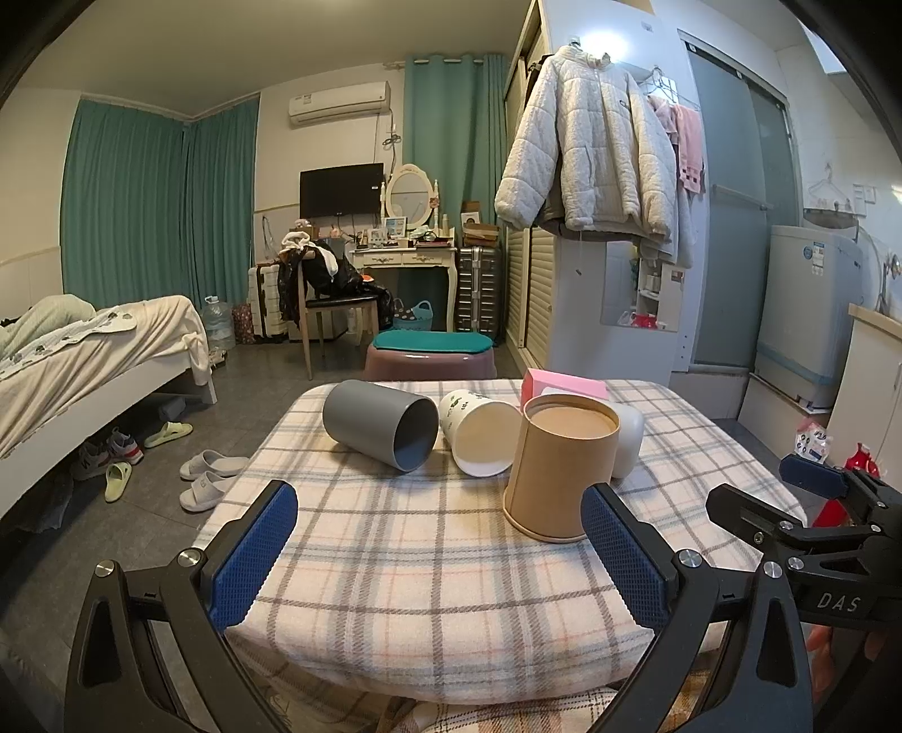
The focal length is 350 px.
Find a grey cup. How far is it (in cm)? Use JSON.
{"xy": [393, 426], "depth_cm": 28.8}
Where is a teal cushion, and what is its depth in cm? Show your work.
Location: (433, 342)
Edges: (374, 339), (492, 344)
Size in the image = sqrt((492 - 374)^2 + (344 - 339)^2) = 118 px
Real size: about 31.1 cm
Depth = focal length * real size / size in the image = 350 * 31.1 / 118 = 92.2 cm
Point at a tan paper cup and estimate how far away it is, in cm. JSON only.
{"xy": [568, 433], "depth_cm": 22.0}
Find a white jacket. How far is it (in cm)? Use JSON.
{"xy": [618, 161], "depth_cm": 84.8}
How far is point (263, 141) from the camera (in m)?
2.33
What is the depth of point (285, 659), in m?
0.14
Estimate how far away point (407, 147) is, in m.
2.32
